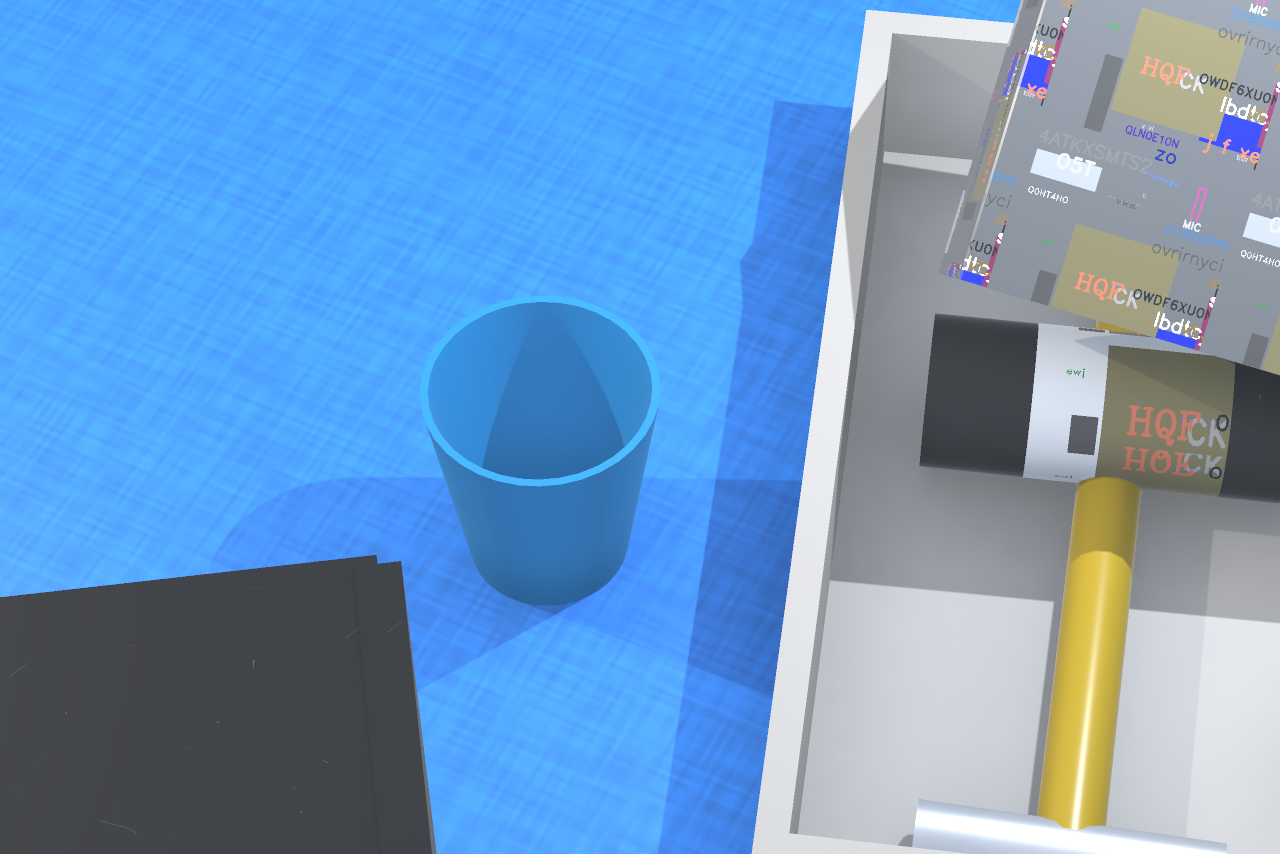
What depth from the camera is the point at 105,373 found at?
4.471 ft

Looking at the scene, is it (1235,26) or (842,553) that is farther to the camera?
(842,553)

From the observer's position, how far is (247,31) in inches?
58.13

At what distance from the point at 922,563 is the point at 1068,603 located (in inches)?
2.53

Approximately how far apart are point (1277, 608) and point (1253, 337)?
126 mm

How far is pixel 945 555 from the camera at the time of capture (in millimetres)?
1300

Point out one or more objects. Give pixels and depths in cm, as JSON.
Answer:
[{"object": "cup", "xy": [543, 423], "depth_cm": 130.3}]

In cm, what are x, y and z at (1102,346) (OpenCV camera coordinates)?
(17.6, -3.1, 128.5)

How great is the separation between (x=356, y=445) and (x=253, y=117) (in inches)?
7.25

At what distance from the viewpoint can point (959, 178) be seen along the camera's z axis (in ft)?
4.64

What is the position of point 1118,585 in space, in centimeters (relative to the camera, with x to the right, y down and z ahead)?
(17.9, 5.9, 126.2)

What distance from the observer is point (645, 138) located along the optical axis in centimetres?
143.6

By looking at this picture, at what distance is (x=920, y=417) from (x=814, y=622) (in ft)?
0.56

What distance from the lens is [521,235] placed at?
140.4 centimetres

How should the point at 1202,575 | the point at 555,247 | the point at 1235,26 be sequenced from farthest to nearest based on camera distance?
the point at 555,247 → the point at 1202,575 → the point at 1235,26

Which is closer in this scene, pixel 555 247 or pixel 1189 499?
pixel 1189 499

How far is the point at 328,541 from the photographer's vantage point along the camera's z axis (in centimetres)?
131.1

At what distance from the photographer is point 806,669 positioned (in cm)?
118.4
